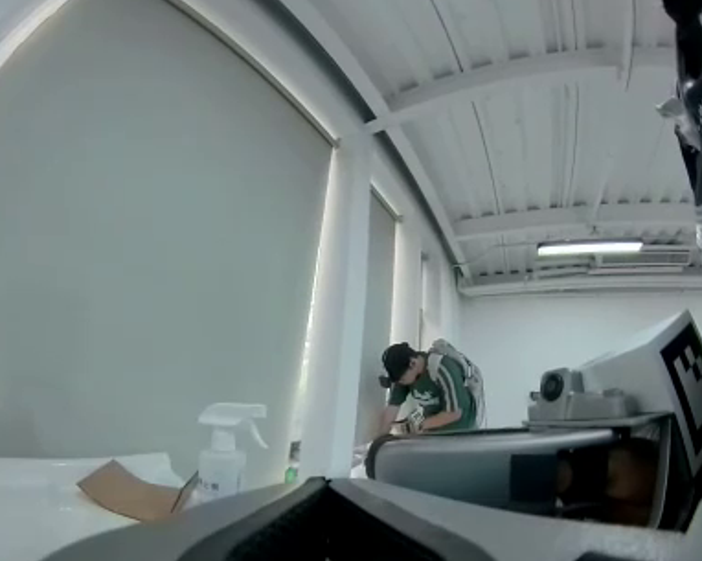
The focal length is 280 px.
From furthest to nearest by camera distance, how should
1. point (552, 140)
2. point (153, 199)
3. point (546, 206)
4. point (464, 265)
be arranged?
1. point (464, 265)
2. point (546, 206)
3. point (552, 140)
4. point (153, 199)

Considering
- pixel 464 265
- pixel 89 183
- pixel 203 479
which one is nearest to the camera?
pixel 203 479

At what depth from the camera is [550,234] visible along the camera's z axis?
9.716 ft

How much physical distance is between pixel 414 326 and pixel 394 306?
252 mm

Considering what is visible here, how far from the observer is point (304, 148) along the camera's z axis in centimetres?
160.2

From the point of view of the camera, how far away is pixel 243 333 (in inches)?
41.78

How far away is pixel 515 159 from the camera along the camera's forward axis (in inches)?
90.58

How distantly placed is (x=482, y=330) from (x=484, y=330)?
0.083 ft

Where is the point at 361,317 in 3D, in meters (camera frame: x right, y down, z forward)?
(0.058, 0.202, 1.542)

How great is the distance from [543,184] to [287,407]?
300.5 cm

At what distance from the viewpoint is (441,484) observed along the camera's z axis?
0.301 ft

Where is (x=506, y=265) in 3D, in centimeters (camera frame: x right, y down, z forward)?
(218.0, -27.3, 374.3)

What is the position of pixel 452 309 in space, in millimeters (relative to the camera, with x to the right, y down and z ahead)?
(1360, 358, 3607)

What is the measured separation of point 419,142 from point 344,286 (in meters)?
1.582

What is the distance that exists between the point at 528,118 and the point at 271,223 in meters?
2.097

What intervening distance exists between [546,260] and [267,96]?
3.607 meters

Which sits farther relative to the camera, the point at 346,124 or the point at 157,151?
the point at 346,124

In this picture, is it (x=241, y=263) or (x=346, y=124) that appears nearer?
(x=241, y=263)

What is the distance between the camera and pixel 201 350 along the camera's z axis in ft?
2.889

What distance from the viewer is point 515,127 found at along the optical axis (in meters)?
2.015

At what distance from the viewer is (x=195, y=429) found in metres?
0.790

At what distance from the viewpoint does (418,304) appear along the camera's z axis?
8.251 ft

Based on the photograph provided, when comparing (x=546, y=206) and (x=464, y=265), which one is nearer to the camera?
(x=546, y=206)
